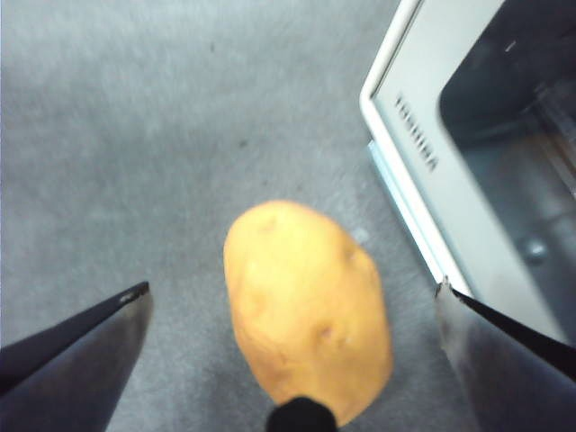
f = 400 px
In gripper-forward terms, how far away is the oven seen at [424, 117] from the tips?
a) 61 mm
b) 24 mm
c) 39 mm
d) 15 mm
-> a
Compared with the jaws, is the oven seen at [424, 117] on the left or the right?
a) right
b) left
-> a
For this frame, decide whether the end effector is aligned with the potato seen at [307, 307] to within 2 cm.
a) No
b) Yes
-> b
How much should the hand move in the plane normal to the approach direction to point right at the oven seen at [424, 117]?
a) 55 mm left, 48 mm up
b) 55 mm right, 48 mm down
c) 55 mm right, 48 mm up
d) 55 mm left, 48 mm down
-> c
